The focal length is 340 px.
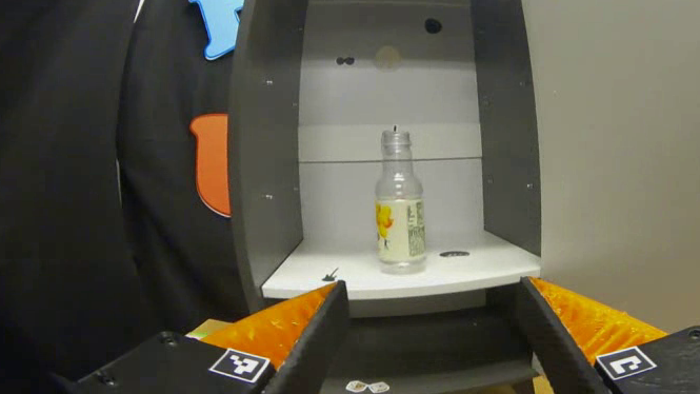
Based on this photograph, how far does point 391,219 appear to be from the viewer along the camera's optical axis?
397 millimetres

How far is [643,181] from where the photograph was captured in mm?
173

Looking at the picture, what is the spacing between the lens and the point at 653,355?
0.056 m

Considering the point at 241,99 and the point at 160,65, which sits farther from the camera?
the point at 160,65

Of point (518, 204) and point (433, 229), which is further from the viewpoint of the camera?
point (433, 229)

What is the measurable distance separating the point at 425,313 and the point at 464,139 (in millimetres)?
385

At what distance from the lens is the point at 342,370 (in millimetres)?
448

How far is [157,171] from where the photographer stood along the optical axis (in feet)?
2.721

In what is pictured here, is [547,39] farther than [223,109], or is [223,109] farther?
[223,109]

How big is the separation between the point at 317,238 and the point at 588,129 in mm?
498

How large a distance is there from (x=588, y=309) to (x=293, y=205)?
492mm

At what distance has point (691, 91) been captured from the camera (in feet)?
0.370

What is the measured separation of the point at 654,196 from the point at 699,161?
51 mm

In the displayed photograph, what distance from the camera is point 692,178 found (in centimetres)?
12.5

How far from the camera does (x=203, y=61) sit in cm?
81.9

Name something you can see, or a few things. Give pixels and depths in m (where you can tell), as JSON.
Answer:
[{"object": "open cabinet", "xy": [391, 70], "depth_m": 0.577}, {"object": "clear labelled bottle", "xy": [400, 204]}]

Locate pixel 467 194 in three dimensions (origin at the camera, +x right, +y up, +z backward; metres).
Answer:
(0.215, 0.002, -0.592)

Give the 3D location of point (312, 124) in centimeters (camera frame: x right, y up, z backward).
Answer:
(-7.1, 14.3, -59.4)
